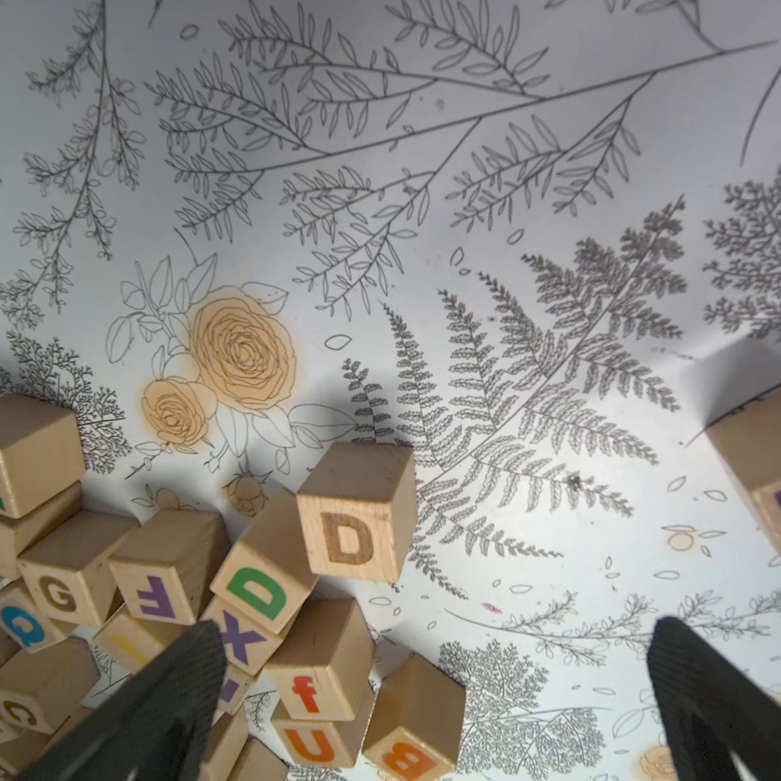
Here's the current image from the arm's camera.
### which way to nudge the arm for the plain block at column 167, row 560, left or right
left

### how much do i slide the jaws over and up or down so they're lined up on the pale wooden block at column 358, row 492
Report lengths in millimeters. A rough figure will do. Say it as you would aloud.
twenty-three millimetres to the left, six millimetres up

### Tell me the along-axis distance from the gripper's tips to the plain block at column 167, row 560. Report lengths in millimeters. A rough figure will do. Say it as you would aloud.
fifty-two millimetres

